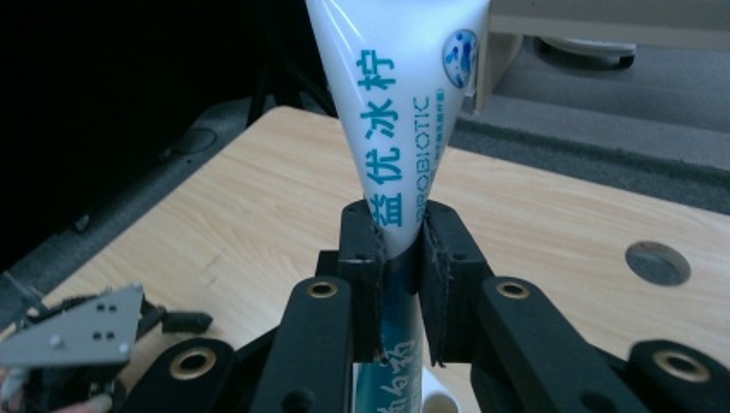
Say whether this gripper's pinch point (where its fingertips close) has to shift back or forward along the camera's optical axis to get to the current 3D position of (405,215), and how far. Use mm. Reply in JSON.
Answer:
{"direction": "back", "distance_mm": 25}

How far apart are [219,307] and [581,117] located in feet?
4.987

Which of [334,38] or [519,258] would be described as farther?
[519,258]

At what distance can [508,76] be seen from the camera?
1.716 metres

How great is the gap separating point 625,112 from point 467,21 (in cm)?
170.5

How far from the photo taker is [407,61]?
0.071m

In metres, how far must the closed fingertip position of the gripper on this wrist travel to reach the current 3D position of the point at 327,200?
0.350

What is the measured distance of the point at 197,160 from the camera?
1615mm

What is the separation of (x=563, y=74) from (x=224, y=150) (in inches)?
64.16

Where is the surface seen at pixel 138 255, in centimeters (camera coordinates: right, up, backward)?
(-26.7, -5.9, -44.0)

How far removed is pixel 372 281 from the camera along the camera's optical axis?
76 mm

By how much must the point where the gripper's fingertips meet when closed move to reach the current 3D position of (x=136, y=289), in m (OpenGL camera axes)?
(-0.174, -0.054, -0.158)

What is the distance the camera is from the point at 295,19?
1.452m

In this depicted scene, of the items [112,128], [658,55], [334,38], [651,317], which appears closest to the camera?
[334,38]

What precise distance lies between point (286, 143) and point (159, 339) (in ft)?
1.006

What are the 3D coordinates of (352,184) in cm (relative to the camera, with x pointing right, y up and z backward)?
(-1.5, 2.7, -47.2)

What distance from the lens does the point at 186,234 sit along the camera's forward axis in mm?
451

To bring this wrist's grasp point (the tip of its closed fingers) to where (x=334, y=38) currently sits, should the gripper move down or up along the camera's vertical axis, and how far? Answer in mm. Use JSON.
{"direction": "up", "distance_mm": 39}

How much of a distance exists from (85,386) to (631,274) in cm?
43.6

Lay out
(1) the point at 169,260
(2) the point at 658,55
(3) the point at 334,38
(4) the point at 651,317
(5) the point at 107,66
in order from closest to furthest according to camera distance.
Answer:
1. (3) the point at 334,38
2. (4) the point at 651,317
3. (1) the point at 169,260
4. (5) the point at 107,66
5. (2) the point at 658,55

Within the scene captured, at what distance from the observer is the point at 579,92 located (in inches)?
61.27

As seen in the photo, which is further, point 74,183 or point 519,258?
point 74,183

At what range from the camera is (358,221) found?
9.1 cm

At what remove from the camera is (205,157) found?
5.325 ft

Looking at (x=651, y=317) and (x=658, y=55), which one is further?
(x=658, y=55)

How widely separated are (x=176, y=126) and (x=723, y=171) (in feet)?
6.177

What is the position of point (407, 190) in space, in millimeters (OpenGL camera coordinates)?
(10, 4, -84)
